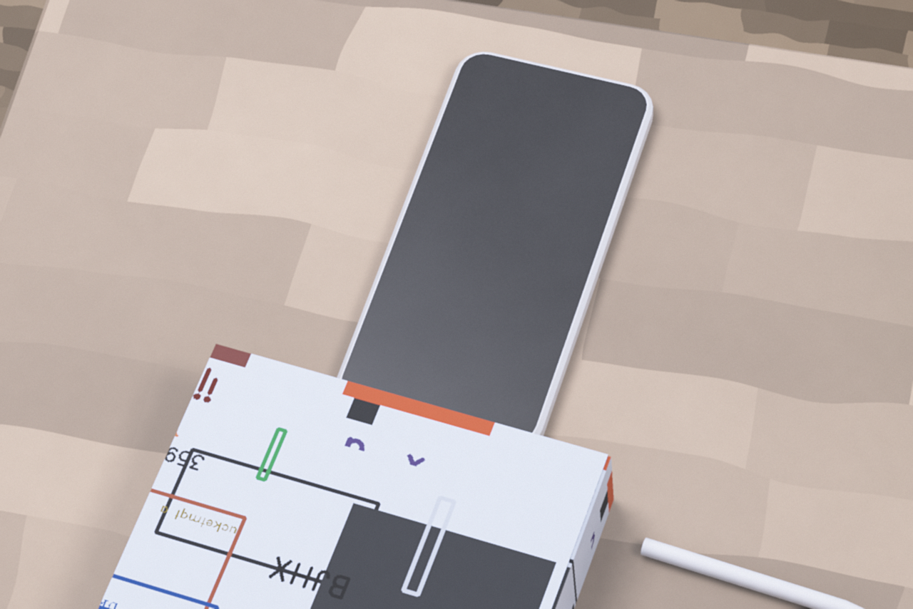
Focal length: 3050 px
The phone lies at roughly 103.3 cm from the camera.
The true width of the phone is 7.2 cm.
